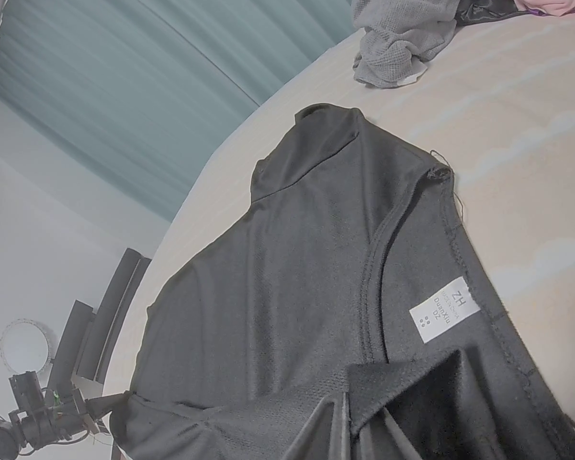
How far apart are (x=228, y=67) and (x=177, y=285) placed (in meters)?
1.49

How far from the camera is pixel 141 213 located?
241.4cm

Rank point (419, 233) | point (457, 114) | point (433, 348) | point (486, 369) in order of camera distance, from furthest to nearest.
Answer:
point (457, 114) → point (419, 233) → point (433, 348) → point (486, 369)

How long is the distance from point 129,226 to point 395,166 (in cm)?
265.1

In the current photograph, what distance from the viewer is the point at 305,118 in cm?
29.2

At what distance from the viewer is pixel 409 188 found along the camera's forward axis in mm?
142

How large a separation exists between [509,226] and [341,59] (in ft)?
2.34

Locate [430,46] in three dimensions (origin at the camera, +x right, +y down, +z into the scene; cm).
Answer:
(16.7, -24.7, 25.1)

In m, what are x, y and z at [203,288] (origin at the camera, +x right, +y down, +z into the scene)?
(-0.115, 0.076, 0.329)

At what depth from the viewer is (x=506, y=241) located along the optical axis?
89mm

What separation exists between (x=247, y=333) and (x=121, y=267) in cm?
234.6

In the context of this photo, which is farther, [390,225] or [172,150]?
[172,150]

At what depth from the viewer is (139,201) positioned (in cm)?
241.1

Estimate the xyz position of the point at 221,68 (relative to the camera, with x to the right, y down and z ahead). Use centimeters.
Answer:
(-44.2, -99.8, 144.5)

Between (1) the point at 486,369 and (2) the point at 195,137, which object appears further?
(2) the point at 195,137

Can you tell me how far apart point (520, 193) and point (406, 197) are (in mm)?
67

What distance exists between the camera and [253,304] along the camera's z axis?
0.20 meters

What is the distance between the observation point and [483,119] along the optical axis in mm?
140

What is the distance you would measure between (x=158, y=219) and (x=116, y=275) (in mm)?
741

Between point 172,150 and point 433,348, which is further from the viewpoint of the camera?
point 172,150

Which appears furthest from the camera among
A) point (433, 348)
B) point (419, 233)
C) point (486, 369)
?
point (419, 233)

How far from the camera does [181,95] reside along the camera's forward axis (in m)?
1.61

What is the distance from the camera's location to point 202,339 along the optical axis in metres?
0.26
